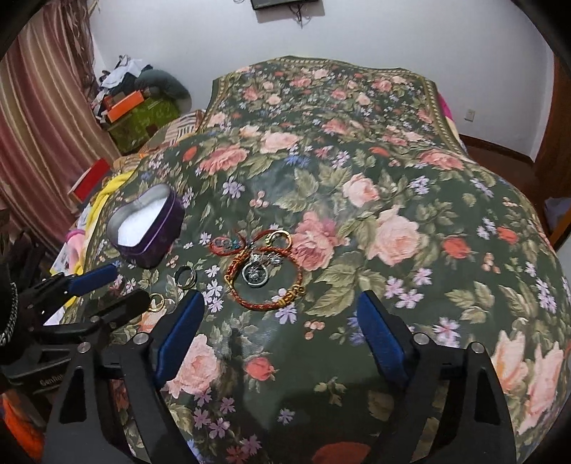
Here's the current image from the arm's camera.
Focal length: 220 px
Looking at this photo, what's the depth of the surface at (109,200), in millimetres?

Close to 326 mm.

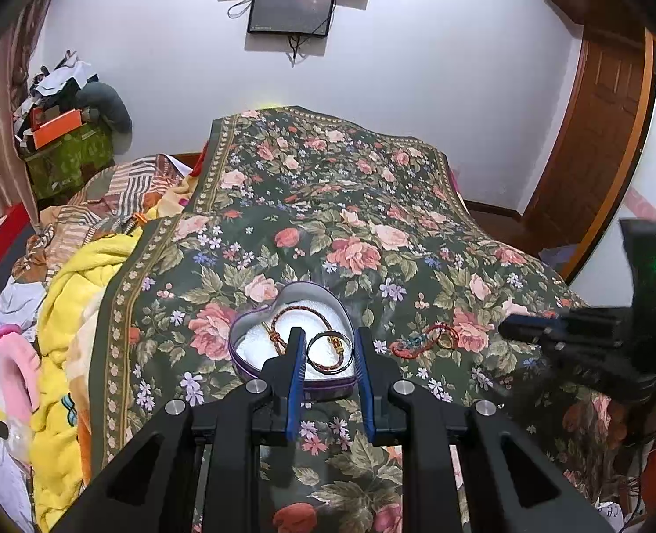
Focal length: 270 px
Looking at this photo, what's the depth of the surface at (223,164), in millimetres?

Close to 522 mm.

